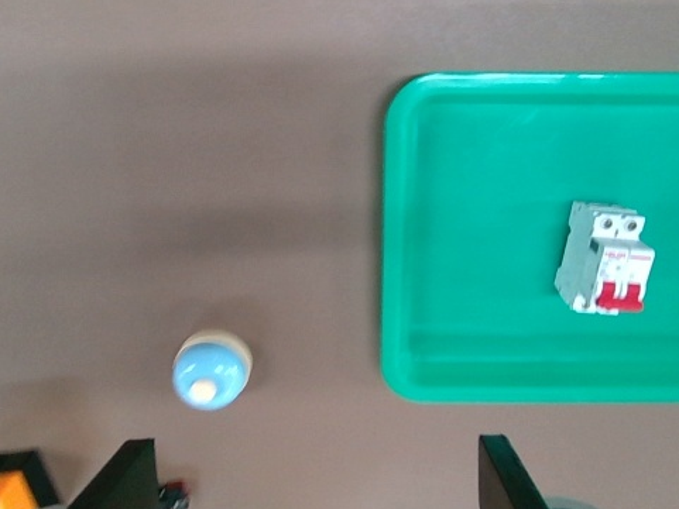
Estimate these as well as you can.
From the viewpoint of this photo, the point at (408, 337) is 0.46 m away.
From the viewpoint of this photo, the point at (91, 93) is 0.40 m away.
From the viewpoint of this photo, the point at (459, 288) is 0.45 m away.
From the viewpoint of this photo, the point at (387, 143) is 0.38 m away.
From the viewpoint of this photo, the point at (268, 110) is 0.40 m away.
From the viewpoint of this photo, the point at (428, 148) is 0.41 m away.
